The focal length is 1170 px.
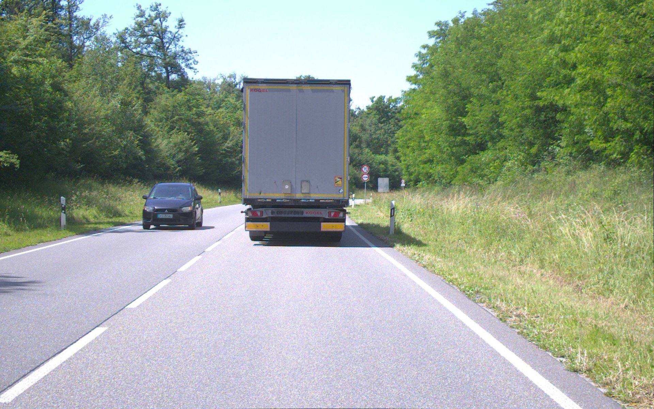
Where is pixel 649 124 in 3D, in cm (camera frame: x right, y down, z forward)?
(786, -182, 2827)

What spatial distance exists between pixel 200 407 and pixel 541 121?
1576 inches

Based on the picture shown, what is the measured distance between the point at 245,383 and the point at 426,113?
68.8 m

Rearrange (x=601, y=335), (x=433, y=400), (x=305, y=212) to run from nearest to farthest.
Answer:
(x=433, y=400) < (x=601, y=335) < (x=305, y=212)

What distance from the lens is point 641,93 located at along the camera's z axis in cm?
2865

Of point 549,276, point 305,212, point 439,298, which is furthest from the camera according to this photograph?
point 305,212

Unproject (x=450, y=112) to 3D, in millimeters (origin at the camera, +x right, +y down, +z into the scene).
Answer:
(6946, -4818, 64596)

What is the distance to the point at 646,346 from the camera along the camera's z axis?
1086 centimetres

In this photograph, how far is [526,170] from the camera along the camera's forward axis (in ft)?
156

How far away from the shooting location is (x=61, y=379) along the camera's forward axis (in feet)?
29.1

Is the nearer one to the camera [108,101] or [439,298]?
[439,298]

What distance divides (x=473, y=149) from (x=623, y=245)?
41800 millimetres

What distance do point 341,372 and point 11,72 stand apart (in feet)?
114

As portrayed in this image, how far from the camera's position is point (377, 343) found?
10977 mm

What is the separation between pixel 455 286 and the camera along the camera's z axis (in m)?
17.2

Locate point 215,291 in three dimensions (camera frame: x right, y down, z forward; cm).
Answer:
(-151, 125, 1607)

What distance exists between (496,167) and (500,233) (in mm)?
28376

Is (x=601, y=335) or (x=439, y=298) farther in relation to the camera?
(x=439, y=298)

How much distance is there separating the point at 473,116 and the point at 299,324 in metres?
48.4

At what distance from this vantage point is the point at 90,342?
11.0 meters

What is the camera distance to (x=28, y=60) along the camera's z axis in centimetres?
5029

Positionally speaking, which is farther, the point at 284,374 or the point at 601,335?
the point at 601,335

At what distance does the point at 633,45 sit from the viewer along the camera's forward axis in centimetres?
2756
